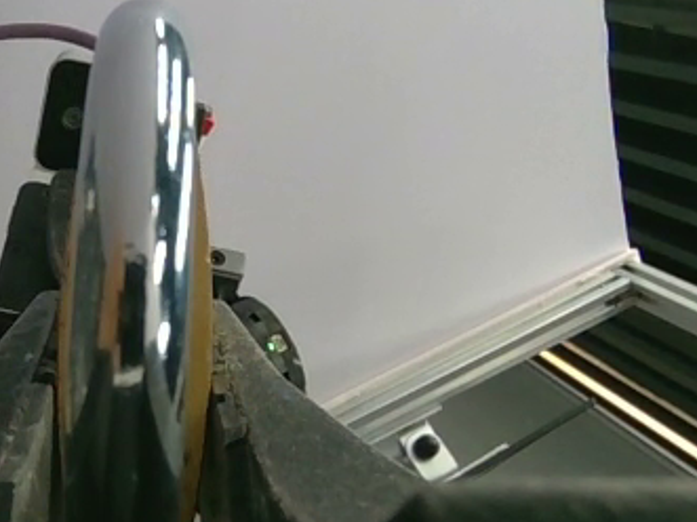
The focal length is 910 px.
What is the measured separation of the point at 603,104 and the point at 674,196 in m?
2.405

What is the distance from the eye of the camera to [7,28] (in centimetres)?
65.0

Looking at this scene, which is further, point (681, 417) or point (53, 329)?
point (681, 417)

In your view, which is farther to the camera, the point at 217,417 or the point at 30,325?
the point at 30,325

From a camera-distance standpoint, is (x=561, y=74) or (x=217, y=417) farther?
(x=561, y=74)

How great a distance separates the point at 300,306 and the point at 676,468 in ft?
10.125

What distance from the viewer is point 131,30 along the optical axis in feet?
0.362

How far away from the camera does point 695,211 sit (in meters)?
3.132

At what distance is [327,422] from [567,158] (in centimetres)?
88.6

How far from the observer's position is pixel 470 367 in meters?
0.957

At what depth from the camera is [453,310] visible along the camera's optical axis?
0.960 m

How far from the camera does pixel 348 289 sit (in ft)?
2.924

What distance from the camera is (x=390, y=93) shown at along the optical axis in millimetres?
824

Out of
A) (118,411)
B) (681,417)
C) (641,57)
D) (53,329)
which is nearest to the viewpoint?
(118,411)

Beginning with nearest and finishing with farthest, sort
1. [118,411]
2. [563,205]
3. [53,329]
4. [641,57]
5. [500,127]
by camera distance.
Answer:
[118,411] → [53,329] → [500,127] → [563,205] → [641,57]

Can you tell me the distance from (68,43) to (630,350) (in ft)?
10.827

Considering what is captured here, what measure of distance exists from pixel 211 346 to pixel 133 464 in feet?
0.063

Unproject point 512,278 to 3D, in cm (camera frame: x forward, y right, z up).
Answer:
(97.9, 15.8, -1.6)

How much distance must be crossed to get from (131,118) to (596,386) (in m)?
3.973

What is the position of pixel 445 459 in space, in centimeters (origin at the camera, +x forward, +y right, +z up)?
(91.1, 8.5, -18.6)

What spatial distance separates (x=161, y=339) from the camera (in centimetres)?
9.7

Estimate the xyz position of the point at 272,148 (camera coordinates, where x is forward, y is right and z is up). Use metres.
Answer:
(0.794, -0.067, 0.098)

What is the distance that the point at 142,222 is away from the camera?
10.0 cm
